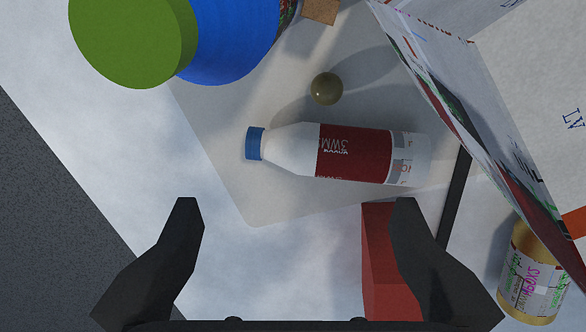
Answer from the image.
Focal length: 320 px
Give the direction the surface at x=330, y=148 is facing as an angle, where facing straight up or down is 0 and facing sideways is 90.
Around 34°.
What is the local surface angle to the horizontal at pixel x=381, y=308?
Around 0°.
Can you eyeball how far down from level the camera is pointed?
Around 59°.
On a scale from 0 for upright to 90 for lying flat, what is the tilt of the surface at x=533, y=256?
Around 43°.
